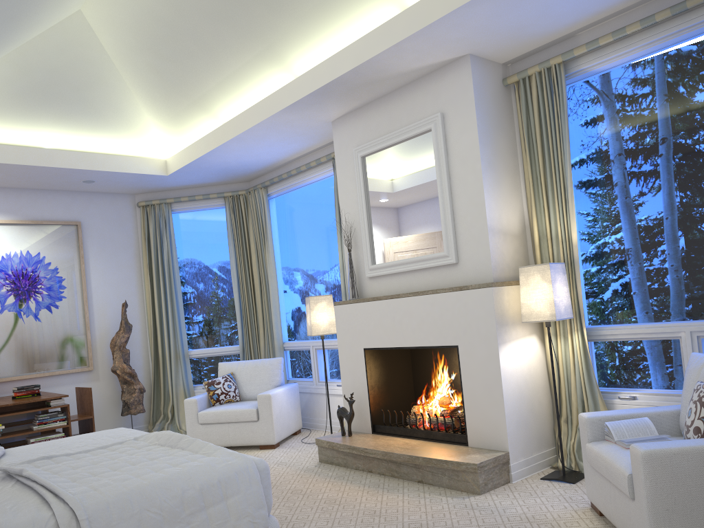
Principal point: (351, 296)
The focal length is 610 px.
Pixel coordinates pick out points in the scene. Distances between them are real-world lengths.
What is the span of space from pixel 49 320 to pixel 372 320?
3357 millimetres

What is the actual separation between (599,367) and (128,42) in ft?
13.1

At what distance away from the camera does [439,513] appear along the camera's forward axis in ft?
9.93

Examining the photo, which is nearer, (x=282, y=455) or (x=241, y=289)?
(x=282, y=455)

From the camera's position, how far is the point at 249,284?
6250 mm

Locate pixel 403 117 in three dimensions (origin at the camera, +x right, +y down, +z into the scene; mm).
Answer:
(345, -1193, 4048)

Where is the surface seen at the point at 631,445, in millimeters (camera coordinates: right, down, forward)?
(1033, 551, 2251)

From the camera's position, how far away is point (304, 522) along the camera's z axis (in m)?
3.09

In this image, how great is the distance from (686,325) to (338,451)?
2.28 m

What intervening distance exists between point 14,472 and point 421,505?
191 cm

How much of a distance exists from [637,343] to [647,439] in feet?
3.02

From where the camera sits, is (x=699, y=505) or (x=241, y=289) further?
(x=241, y=289)

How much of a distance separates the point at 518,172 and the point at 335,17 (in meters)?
1.46

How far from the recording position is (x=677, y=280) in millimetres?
3230

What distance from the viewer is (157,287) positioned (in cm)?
628

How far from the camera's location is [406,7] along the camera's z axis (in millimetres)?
3442

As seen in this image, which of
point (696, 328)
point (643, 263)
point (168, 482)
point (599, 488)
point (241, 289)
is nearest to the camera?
point (168, 482)

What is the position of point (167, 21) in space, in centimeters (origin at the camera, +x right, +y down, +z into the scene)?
(-127, -189, 419)

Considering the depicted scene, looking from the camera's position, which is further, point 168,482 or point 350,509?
point 350,509

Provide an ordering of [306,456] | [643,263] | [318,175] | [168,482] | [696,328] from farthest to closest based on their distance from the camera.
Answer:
[318,175] → [306,456] → [643,263] → [696,328] → [168,482]

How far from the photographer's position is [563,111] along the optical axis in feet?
11.6

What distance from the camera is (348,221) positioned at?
454cm

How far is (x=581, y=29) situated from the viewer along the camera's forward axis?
3.44 metres
